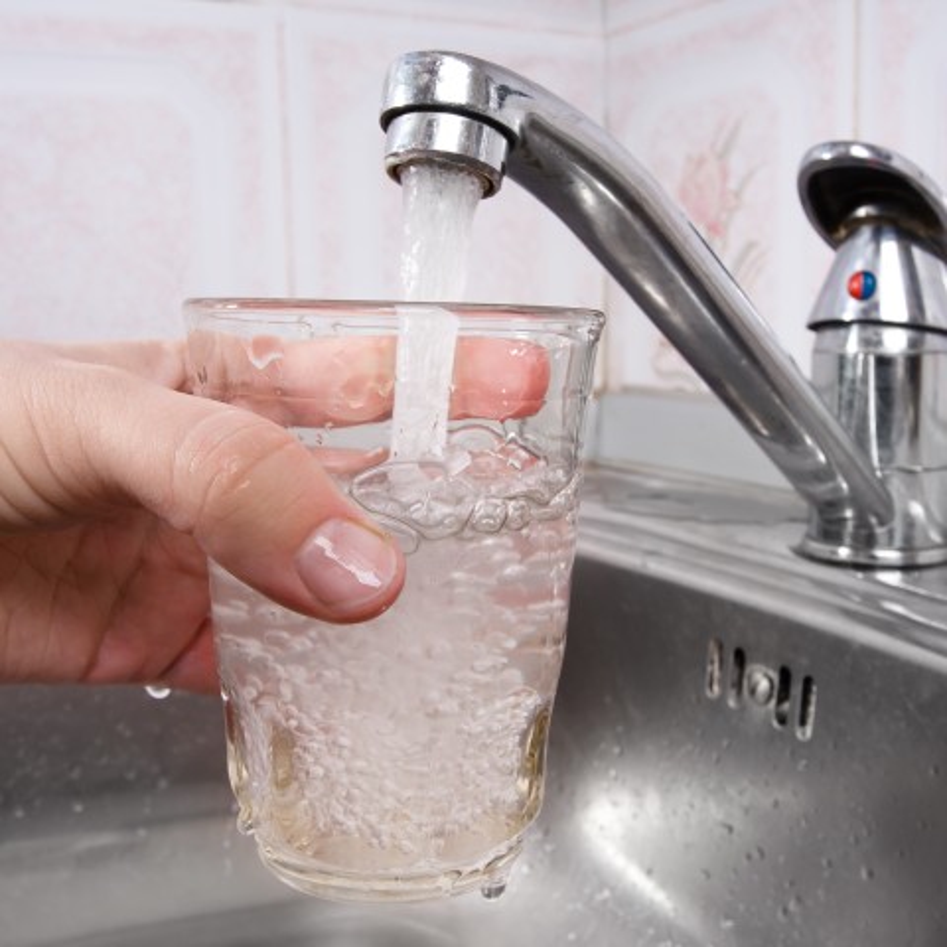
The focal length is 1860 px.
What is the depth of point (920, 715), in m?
0.456
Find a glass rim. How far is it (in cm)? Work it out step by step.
Position in the image: (385, 308)
Opposite edges: (184, 304), (602, 316)
Apparent size = sqrt((602 - 184)^2 + (316 - 304)^2) = 418 px
Physical size ≈ 7.3 cm
Depth = focal length * physical size / apparent size = 1860 * 7.3 / 418 = 32.5 cm
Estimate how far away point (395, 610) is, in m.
0.328
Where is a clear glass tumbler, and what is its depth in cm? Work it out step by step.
Position in the image: (464, 614)
Opposite edges: (387, 898), (423, 306)
Apparent size = sqrt((423 - 387)^2 + (898 - 306)^2) = 593 px
Physical size ≈ 10.6 cm
Depth = focal length * physical size / apparent size = 1860 * 10.6 / 593 = 33.2 cm
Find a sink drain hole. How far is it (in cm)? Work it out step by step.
Position in the image: (760, 689)
Opposite edges: (707, 659), (813, 717)
Apparent size = sqrt((813 - 707)^2 + (717 - 659)^2) = 121 px
Physical size ≈ 3.4 cm
Depth = focal length * physical size / apparent size = 1860 * 3.4 / 121 = 52.3 cm
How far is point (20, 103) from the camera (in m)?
0.687
